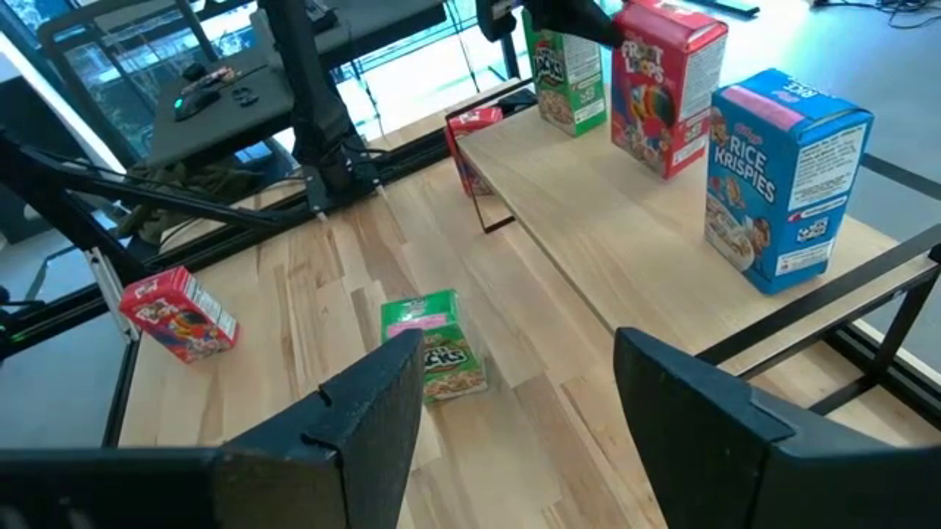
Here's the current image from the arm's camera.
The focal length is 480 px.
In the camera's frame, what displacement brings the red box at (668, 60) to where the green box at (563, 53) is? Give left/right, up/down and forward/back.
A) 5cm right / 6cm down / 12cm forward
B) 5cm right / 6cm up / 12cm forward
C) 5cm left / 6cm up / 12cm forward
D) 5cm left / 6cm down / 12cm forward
C
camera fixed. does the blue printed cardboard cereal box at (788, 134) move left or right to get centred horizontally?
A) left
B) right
A
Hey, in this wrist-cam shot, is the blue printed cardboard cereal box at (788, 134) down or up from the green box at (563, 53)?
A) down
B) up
A
